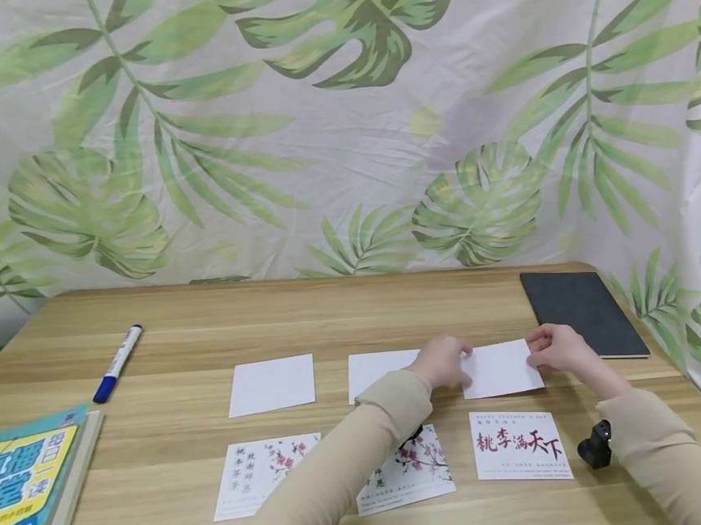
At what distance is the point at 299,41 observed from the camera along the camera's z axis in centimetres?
52.5

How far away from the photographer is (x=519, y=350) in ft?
1.797

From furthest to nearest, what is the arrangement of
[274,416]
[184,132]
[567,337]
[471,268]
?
1. [471,268]
2. [184,132]
3. [274,416]
4. [567,337]

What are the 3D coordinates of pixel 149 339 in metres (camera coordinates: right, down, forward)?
(-0.308, 0.134, 0.663)

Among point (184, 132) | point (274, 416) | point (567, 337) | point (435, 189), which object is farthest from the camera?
point (435, 189)

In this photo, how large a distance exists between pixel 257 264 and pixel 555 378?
54.3cm

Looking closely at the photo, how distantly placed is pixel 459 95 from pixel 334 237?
12.79 inches

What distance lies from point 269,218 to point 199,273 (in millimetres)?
188

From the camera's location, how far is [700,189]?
44.5cm

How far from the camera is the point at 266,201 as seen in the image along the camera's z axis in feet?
2.223

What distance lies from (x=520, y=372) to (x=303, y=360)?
1.030 ft

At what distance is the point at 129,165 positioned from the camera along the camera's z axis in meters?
0.619

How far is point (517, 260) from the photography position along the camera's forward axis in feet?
2.377

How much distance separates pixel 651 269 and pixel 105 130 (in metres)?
0.852

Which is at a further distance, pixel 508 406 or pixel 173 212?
pixel 173 212

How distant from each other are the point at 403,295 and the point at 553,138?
0.374 m

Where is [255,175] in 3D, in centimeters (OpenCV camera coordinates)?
(-14.6, -15.1, 64.9)

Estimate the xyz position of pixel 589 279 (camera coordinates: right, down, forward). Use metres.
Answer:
(0.452, 0.035, 0.687)

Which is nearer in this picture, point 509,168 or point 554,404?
point 554,404

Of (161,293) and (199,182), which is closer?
(199,182)

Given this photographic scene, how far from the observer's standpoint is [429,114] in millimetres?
566

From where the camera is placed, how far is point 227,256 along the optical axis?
0.746 meters

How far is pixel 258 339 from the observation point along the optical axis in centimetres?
63.6
